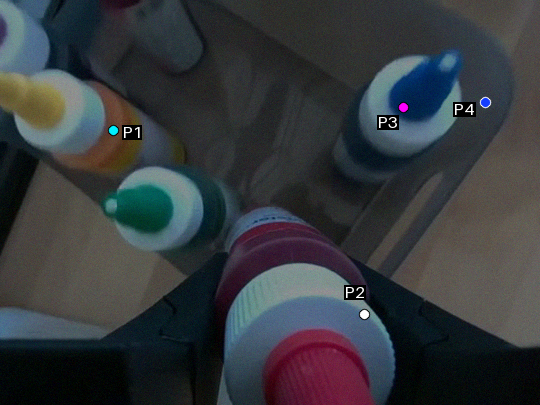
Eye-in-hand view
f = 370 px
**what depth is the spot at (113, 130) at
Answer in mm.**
Around 135 mm.

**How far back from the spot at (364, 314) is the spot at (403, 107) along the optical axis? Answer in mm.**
48 mm behind.

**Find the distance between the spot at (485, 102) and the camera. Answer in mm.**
Roughly 206 mm.

